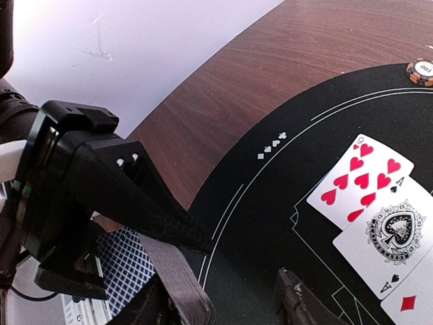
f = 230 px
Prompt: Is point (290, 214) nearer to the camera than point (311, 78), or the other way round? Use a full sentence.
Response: Looking at point (311, 78) and point (290, 214), what sits nearer the lens is point (290, 214).

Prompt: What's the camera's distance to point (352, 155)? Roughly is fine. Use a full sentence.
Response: Seen from the camera, point (352, 155) lies at a depth of 18 centimeters.

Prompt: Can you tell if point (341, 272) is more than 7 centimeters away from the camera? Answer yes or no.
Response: Yes.

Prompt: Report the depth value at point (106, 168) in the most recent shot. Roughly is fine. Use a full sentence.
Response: From the lens, point (106, 168) in the most recent shot is about 9 centimeters away.

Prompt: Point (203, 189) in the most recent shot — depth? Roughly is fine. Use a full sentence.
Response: The distance from the camera to point (203, 189) in the most recent shot is 25 centimeters.

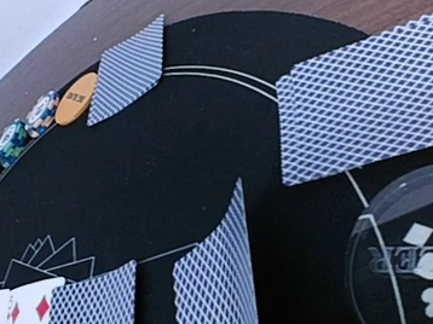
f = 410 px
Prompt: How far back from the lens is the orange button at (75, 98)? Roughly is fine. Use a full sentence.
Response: The range from the camera to the orange button at (75, 98) is 31 centimeters.

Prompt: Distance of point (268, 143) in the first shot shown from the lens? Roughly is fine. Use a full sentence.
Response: Looking through the camera, point (268, 143) in the first shot shown is about 24 centimeters away.

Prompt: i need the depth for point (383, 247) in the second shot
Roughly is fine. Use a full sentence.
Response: By my estimate, point (383, 247) in the second shot is 11 centimeters from the camera.

